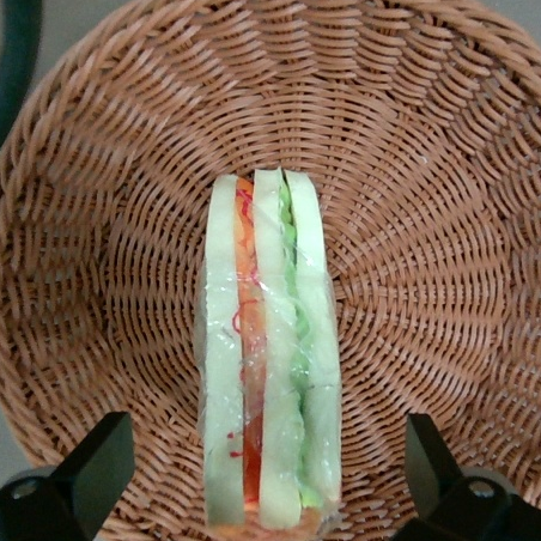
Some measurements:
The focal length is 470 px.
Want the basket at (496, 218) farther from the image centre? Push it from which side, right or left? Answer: Left.
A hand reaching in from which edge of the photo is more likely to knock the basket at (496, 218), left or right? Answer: Right.
